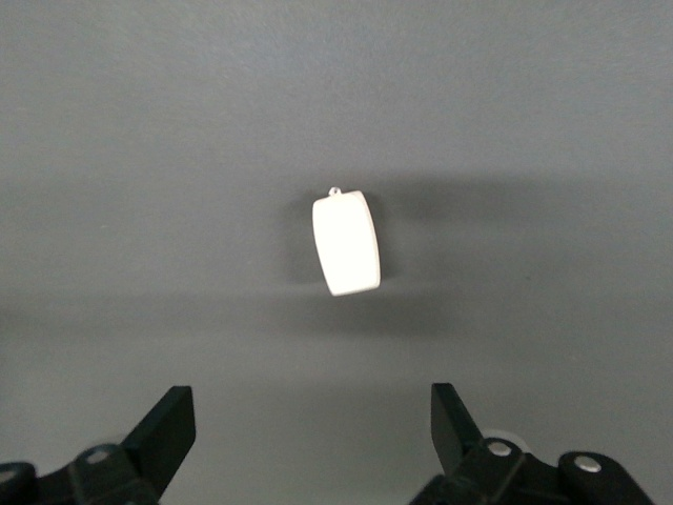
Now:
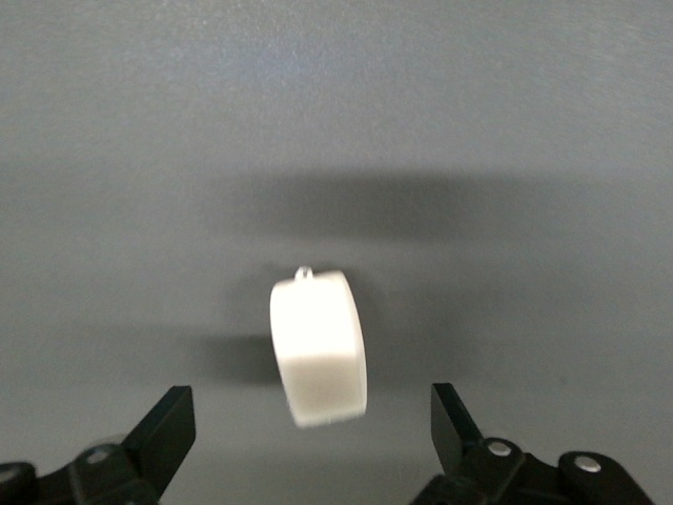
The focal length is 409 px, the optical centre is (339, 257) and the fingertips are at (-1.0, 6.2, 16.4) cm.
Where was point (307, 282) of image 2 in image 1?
[337, 196]
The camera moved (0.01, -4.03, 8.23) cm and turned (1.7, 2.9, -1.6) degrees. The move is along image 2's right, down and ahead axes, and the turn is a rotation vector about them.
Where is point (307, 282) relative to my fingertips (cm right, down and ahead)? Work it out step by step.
In image 1: (337, 196)
Lens distortion: small
With the camera's turn undone = (337, 196) rotated by (-1.7, -2.9, 1.6) degrees = (318, 208)
Parallax in y = 208 − 282 = -74 px
Pixels from centre = 208 − 257 = -49 px
Depth = (focal length × move down − pixels from centre × move ahead) / parallax = (409 × (-4.03) − (-49) × 8.23) / (-74) = (-1648.27 − (-403.27)) / (-74) = -1245 / (-74) = 16.8 cm
Right of the camera = (x − centre x) × depth / focal length = (307 − 339) × 16.8 / 409 = -1.3 cm
Down from the camera = (y − centre y) × depth / focal length = (282 − 257) × 16.8 / 409 = 1.0 cm
From the fingertips = (right, down, depth) − fingertips = (-1.3, 1.0, 16.8) − (-1.0, 6.2, 16.4) = (-0.3, -5.2, 0.4) cm
Would closing now pinch that exact spot? no
